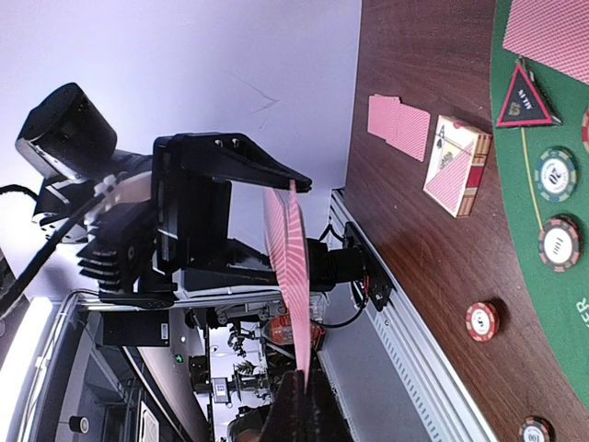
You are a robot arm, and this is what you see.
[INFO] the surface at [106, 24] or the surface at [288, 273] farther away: the surface at [106, 24]
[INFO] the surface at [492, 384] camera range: 25.2 cm
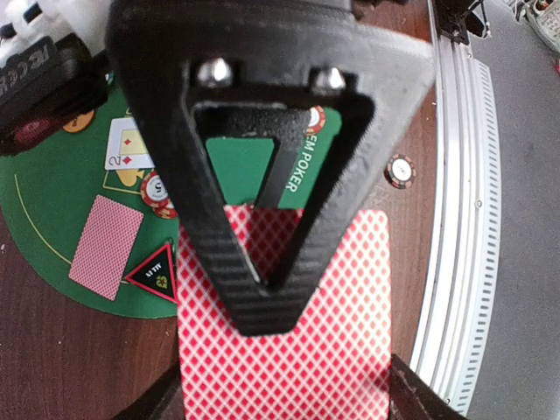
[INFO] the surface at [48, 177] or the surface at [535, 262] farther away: the surface at [535, 262]
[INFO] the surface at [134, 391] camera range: 25.5 cm
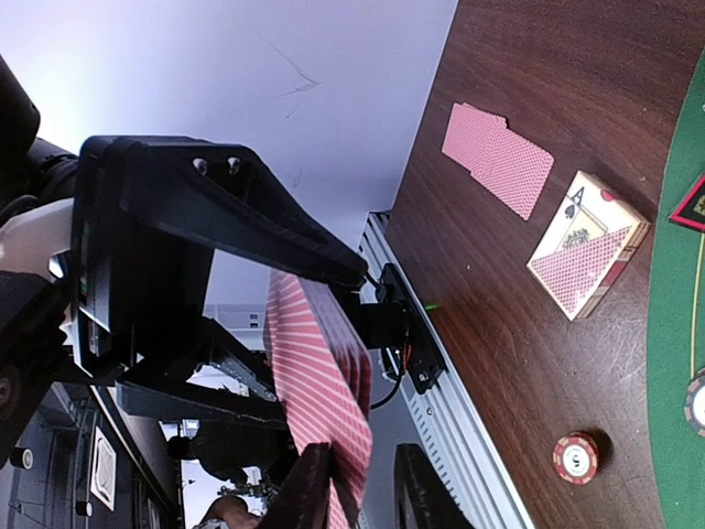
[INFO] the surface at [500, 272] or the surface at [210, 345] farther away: the surface at [500, 272]
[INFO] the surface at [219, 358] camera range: 16.7 cm
